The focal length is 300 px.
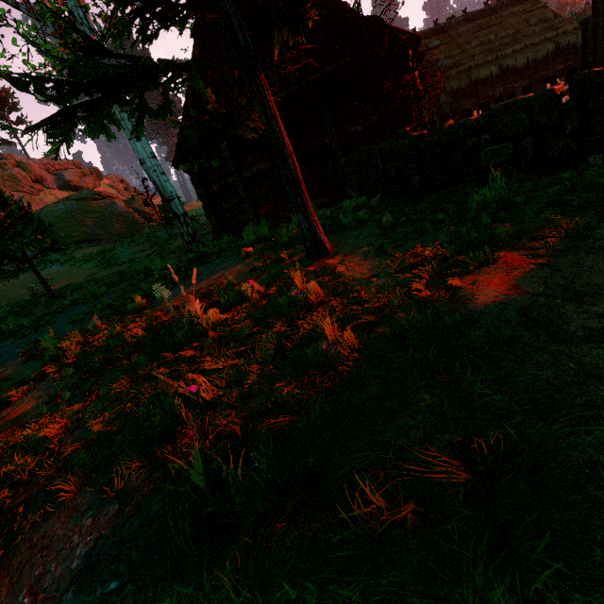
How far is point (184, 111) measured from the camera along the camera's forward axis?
35.5 ft

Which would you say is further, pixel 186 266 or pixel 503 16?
pixel 503 16

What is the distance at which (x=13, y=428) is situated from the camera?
3572 mm

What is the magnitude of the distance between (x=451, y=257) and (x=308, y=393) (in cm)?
216

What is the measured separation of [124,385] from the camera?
3.34m

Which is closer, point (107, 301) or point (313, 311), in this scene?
point (313, 311)

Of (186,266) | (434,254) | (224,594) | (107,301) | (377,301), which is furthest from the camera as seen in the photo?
(186,266)

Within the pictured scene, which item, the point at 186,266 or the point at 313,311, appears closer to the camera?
the point at 313,311

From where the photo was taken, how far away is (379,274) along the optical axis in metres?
3.62

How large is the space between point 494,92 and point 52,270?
33222 millimetres

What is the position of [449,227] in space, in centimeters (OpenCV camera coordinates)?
(199, -100, 407)

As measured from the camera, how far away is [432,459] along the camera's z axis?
1407mm

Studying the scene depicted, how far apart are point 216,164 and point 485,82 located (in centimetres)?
2377

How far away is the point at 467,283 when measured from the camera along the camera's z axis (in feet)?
8.87

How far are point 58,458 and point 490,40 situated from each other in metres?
30.9

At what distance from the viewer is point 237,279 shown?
5.52 meters

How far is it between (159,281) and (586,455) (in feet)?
26.5

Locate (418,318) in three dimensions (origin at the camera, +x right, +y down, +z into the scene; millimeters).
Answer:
(868, 123, 2250)

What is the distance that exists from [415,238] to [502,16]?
96.6 feet

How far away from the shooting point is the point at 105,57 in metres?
3.27

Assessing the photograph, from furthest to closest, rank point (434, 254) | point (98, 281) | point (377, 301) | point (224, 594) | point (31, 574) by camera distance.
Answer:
point (98, 281), point (434, 254), point (377, 301), point (31, 574), point (224, 594)

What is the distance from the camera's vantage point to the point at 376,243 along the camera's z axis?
15.1 ft

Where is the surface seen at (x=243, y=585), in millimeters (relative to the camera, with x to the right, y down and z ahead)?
(-243, 1170, 1246)
